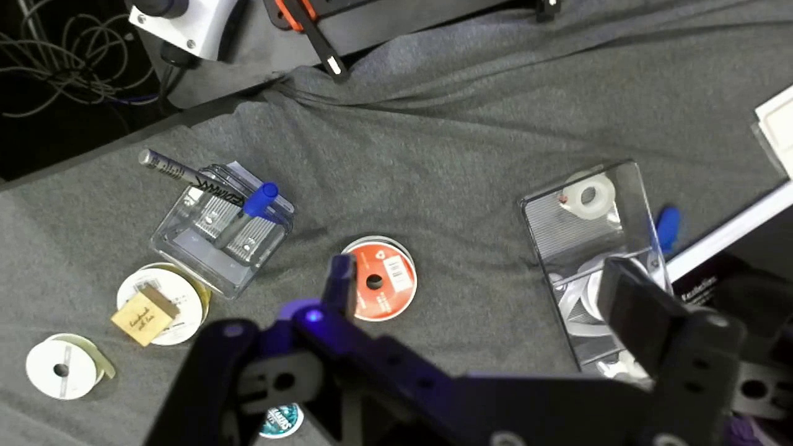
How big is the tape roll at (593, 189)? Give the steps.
Real span: about 6.0 cm
Edges: (565, 208), (614, 189)
Span in the image = sqrt((614 - 565)^2 + (208 - 189)^2) = 53 px
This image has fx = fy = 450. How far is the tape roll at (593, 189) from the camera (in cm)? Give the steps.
Distance from the camera = focal length * real span / span in the image = 450 * 6.0 / 53 = 50.9 cm
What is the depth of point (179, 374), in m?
0.093
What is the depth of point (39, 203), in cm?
51.9
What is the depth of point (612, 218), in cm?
54.7
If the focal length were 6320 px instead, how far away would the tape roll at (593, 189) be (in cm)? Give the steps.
Distance from the camera = focal length * real span / span in the image = 6320 * 6.0 / 53 = 715.5 cm
